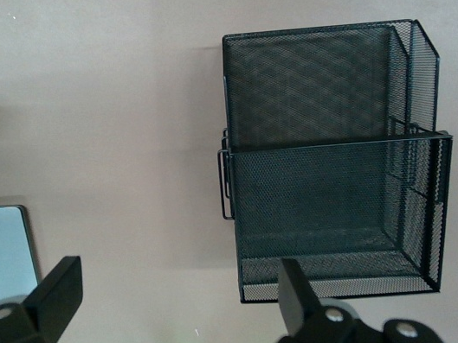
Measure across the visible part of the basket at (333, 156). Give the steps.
True size ≈ 36.8 cm
Edge pixels: (325, 27), (345, 296)
Apparent size = √((345 − 325)² + (296 − 27)²) = 270 px
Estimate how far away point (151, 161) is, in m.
0.547
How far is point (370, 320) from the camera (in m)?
0.595
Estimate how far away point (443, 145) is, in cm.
37.3
